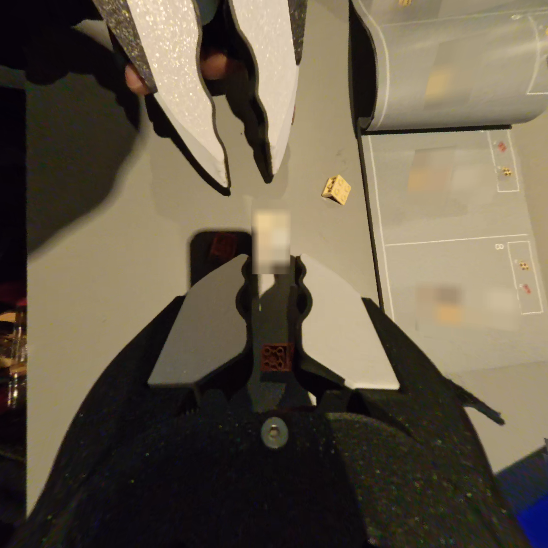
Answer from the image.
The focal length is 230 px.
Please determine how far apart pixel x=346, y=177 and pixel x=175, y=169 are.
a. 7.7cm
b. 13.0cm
b
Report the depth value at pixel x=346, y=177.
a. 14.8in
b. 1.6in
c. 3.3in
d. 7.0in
d
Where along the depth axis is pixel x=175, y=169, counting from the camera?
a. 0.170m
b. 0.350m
a
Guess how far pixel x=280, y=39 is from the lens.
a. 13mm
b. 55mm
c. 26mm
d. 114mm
d
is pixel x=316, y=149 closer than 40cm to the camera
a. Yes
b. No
a
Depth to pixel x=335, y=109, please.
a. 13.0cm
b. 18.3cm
b
